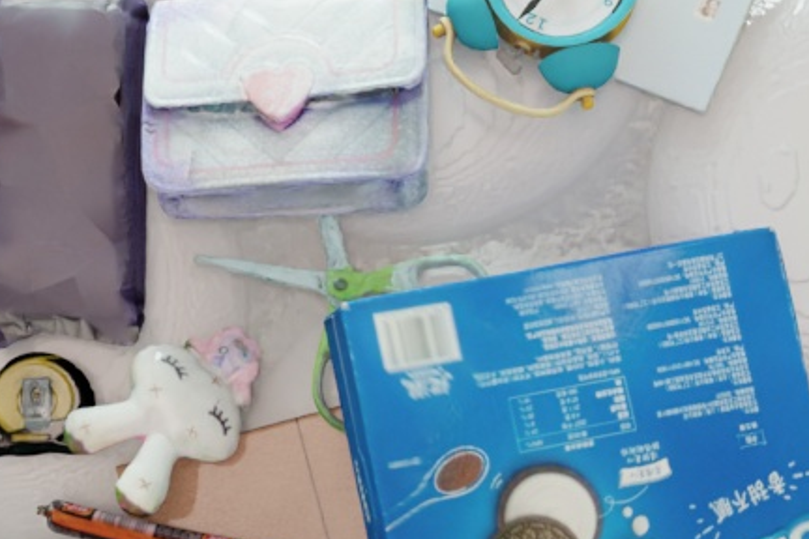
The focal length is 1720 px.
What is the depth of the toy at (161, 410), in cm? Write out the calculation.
Endpoints: (83, 454), (233, 328)
Actual span ≈ 10.9 cm
Span in the image = √((233 - 83)² + (454 - 328)²) = 196 px
Distance = focal length × actual span / span in the image = 1720 × 10.9 / 196 = 95.7 cm
